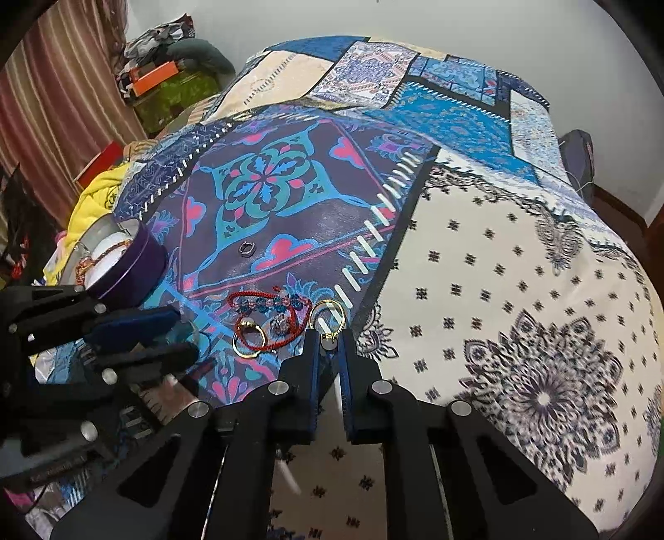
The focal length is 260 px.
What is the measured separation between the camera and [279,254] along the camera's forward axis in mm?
150

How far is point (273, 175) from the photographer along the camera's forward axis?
172mm

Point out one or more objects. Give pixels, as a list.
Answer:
- gold hoop (329, 314)

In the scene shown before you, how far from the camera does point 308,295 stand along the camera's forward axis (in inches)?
5.52

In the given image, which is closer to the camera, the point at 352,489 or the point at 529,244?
the point at 352,489

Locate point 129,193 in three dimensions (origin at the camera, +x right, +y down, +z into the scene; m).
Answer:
(-0.215, -0.091, 0.214)

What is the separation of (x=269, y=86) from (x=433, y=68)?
1.175 ft

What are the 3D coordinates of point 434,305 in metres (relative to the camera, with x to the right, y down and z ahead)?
(0.059, 0.016, 0.127)

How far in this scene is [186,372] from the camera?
0.396 ft

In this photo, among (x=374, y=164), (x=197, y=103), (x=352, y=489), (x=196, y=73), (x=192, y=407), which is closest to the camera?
(x=192, y=407)

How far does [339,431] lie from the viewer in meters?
0.099

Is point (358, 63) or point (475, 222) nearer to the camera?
point (475, 222)

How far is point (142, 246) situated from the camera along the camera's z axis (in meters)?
0.134

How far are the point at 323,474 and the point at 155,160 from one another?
1.075 ft

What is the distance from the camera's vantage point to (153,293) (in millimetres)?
146

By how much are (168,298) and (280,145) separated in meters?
0.143

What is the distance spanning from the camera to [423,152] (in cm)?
17.3

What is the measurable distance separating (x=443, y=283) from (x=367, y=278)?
0.043m
